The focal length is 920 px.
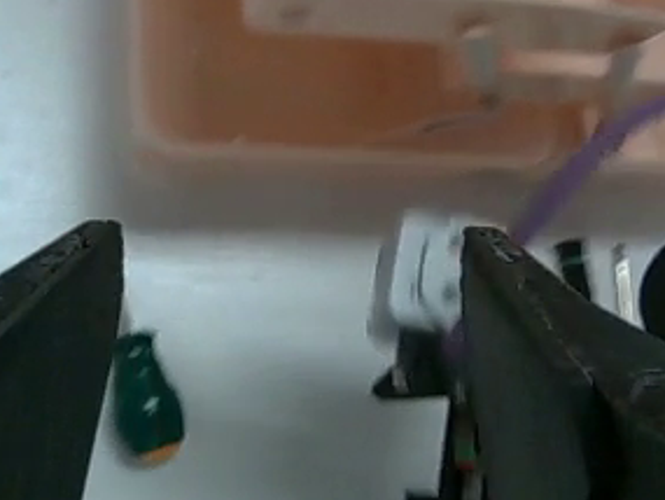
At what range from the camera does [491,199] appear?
57.1 centimetres

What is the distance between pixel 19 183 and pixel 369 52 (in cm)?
22.0

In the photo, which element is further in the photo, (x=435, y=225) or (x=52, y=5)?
(x=52, y=5)

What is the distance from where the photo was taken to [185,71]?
0.51 meters

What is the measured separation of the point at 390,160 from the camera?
0.44 m

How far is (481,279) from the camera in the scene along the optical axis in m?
0.13

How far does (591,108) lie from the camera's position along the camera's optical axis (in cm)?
44.1

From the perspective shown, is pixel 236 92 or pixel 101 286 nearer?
pixel 101 286

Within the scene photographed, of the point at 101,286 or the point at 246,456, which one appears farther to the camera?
the point at 246,456

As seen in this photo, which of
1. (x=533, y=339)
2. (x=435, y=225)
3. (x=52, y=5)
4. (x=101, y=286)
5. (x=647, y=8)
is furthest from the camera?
(x=52, y=5)

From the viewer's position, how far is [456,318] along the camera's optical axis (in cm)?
29.4

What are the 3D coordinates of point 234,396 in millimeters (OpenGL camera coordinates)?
(-52, -76, -495)

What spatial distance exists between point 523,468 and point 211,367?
1.306ft

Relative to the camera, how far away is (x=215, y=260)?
1.644 ft

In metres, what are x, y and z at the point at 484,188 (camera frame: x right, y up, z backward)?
(0.094, 0.039, -0.570)

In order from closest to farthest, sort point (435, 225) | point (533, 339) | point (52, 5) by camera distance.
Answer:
point (533, 339), point (435, 225), point (52, 5)

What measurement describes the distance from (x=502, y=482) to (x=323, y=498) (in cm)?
40.2

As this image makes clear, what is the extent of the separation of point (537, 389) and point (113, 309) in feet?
0.23

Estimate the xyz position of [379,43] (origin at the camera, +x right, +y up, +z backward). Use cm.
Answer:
(2.9, 12.7, -55.6)

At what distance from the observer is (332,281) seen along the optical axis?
525 millimetres

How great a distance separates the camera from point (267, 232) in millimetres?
514

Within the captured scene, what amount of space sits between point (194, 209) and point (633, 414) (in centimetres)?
43.8

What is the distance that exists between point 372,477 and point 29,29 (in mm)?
306
